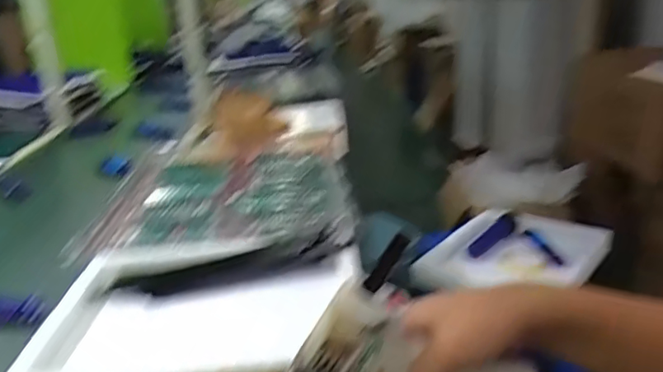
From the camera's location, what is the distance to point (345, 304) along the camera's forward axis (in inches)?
14.62

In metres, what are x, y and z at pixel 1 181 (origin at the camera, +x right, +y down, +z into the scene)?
(-0.676, -0.009, 1.172)

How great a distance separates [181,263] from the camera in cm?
73.4

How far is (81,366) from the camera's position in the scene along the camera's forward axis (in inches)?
24.54

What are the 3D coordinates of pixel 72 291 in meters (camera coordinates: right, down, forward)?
(-0.309, 0.126, 0.681)

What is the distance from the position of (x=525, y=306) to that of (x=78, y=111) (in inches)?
77.75

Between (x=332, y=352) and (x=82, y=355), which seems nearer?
(x=332, y=352)

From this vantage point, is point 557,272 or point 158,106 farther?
point 158,106

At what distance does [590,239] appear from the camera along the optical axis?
115.9cm

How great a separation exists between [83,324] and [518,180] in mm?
1608

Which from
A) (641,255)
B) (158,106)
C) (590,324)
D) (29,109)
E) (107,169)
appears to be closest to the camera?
(590,324)

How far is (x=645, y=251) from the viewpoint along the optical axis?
4.684 ft

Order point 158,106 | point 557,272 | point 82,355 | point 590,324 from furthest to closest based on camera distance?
point 158,106
point 557,272
point 82,355
point 590,324

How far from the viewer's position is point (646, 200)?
5.161ft

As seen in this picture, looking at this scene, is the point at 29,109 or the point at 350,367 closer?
the point at 350,367

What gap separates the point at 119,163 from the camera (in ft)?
4.130

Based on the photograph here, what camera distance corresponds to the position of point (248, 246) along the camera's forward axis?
0.754m

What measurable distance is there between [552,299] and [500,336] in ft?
0.134

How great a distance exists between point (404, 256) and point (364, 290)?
101.3cm

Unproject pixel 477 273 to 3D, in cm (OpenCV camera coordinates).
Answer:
(29.0, 17.4, 113.5)

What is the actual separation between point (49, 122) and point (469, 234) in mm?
1233

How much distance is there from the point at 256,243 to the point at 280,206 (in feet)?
0.512

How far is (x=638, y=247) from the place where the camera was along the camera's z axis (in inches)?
56.37
